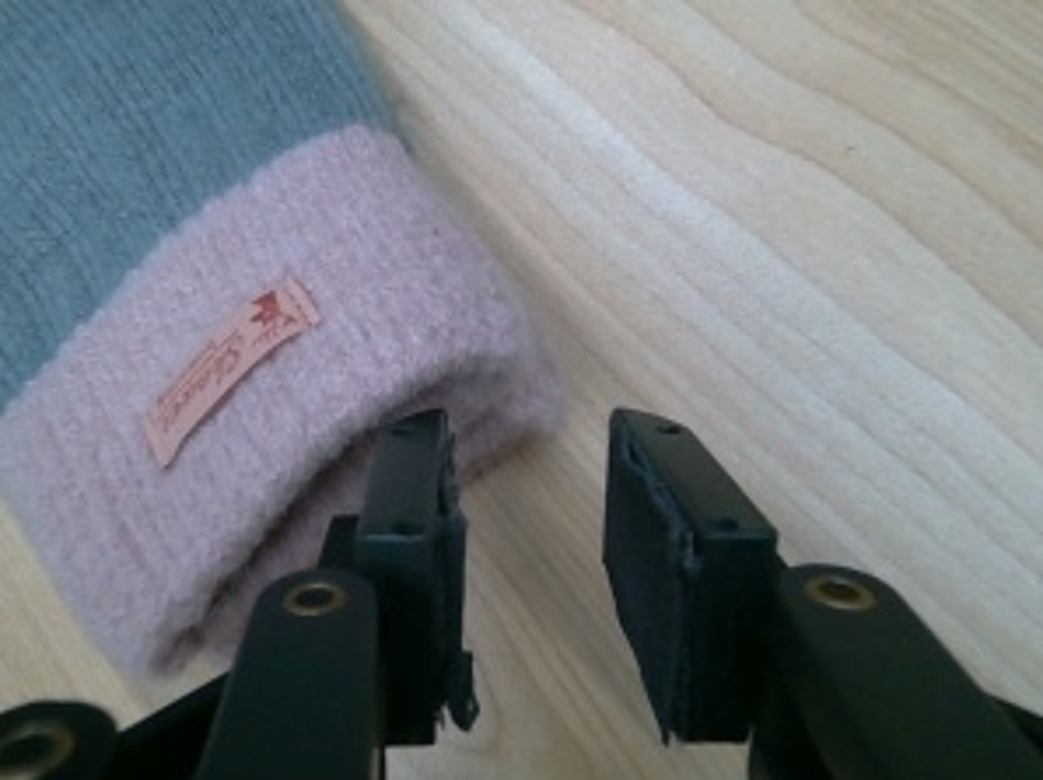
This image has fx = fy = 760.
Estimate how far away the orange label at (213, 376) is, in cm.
11.0
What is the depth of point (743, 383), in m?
0.136
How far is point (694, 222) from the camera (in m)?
0.144
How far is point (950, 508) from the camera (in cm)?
12.7
